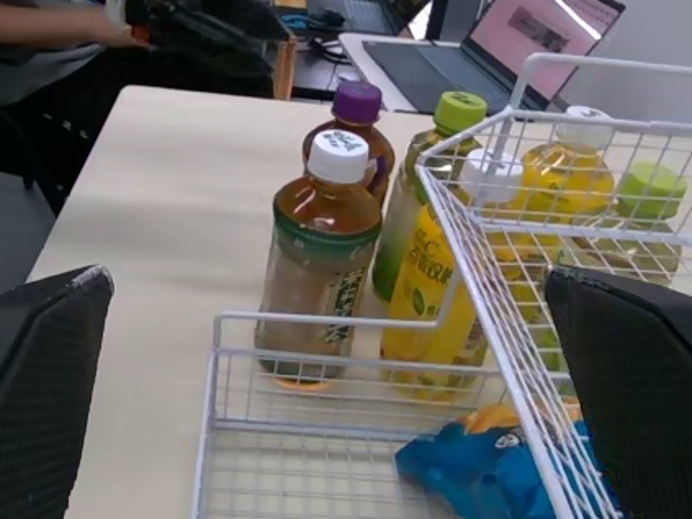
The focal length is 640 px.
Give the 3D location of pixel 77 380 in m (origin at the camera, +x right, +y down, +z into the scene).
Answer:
(-0.036, 0.016, 0.083)

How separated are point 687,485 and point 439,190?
0.625 ft

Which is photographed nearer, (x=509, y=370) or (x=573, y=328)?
(x=573, y=328)

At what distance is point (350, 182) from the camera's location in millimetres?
329

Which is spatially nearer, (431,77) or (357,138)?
(357,138)

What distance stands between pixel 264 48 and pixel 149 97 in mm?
299

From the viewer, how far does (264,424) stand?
360 millimetres

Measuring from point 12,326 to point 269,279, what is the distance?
302mm

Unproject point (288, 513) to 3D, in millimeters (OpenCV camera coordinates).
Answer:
(-28, 123, 316)

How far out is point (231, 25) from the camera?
41.6 cm

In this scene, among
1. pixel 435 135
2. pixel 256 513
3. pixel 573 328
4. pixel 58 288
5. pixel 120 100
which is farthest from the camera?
pixel 120 100

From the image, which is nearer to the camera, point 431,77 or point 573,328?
point 573,328

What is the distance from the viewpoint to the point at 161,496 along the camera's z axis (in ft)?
1.034

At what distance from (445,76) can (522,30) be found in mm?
154

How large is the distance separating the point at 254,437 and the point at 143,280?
5.88 inches

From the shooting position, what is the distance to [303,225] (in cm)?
33.1

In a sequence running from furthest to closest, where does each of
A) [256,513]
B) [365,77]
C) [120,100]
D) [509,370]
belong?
1. [365,77]
2. [120,100]
3. [256,513]
4. [509,370]

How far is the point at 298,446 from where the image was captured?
35.3 cm

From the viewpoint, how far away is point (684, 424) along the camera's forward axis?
0.244 feet

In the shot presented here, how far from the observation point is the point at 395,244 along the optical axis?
1.411 feet

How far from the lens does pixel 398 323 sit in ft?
1.095

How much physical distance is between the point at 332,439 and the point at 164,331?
12.8 cm

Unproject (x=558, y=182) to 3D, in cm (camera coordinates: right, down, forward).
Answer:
(12.7, -4.7, 39.7)
